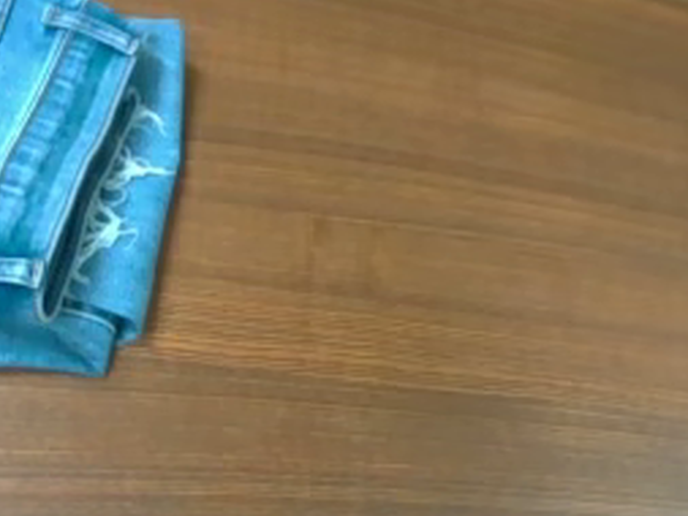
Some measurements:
Operator: Estimate the camera's range to the surface at (531, 419). I need it in mm.
Robot: About 504mm from the camera.
Operator: does the surface at (36, 403) sit closer to the lens than the surface at (681, 188) does
(yes/no)
Robot: Yes
Operator: How far away from the viewer does the surface at (319, 384) sit in mm?
Robot: Approximately 477mm.
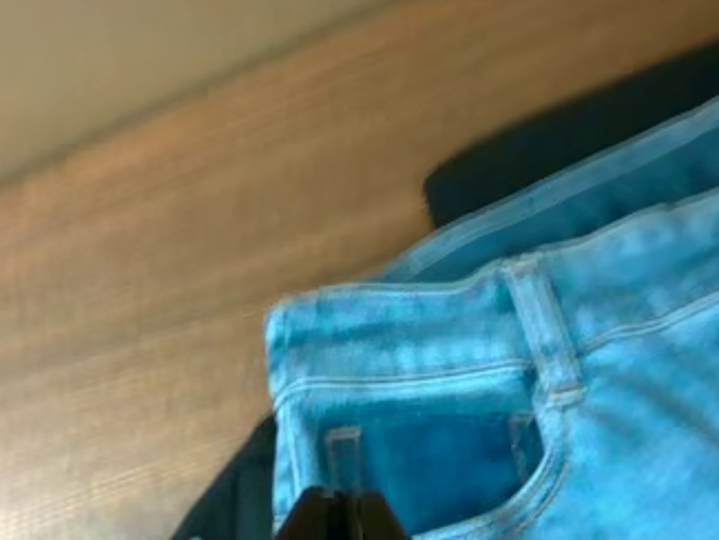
Operator: Estimate the camera's range to the surface at (82, 164). I need it in mm.
Robot: About 369mm from the camera.
Operator: does the surface at (505, 317) sit closer to the lens than the surface at (149, 408) does
(yes/no)
Robot: Yes
Operator: How far away from the viewer does the surface at (496, 341) sit in mm?
Robot: Approximately 246mm.
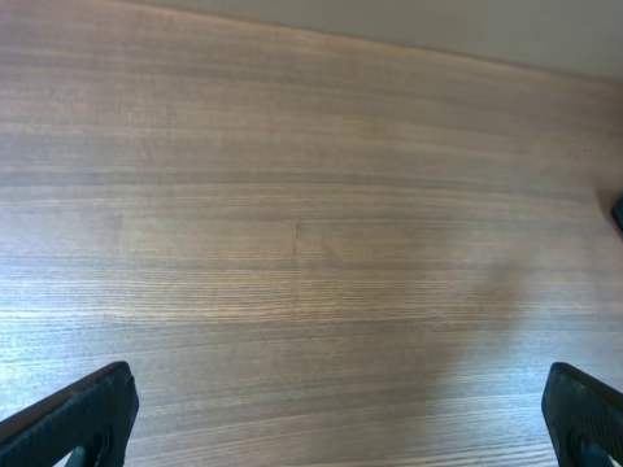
Operator: Estimate the camera's range to the surface at (187, 82). I need it in mm.
Robot: About 478mm from the camera.
Operator: does the surface at (262, 375) sit closer to the lens than the surface at (39, 114) does
(yes/no)
Robot: Yes
Operator: How far away from the viewer does the surface at (312, 227) sit in mm?
Robot: Approximately 437mm.
